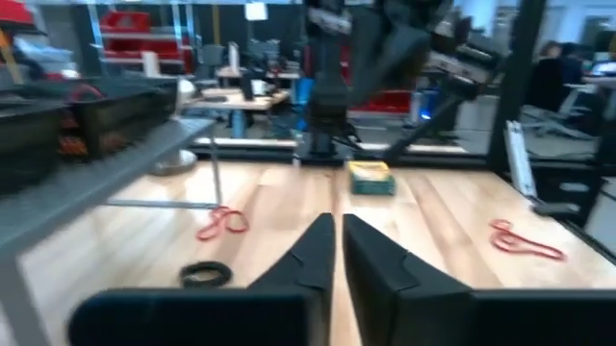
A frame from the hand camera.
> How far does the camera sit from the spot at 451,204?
20.0 inches.
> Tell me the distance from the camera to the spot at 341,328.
10.8 inches.
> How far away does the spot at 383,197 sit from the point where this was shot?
20.8 inches.
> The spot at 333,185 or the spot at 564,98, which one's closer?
The spot at 333,185.
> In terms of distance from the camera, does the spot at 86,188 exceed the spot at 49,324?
No.
